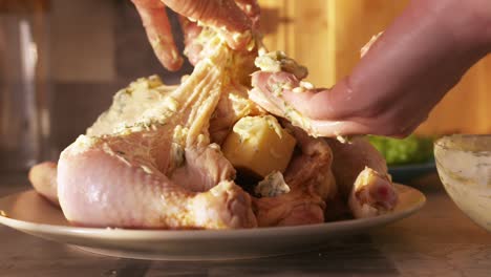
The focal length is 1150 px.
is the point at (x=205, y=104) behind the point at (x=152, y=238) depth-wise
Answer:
yes
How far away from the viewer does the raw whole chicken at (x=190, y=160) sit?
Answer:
32.7 inches
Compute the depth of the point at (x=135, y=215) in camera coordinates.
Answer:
30.6 inches
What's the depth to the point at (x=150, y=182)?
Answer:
30.9 inches
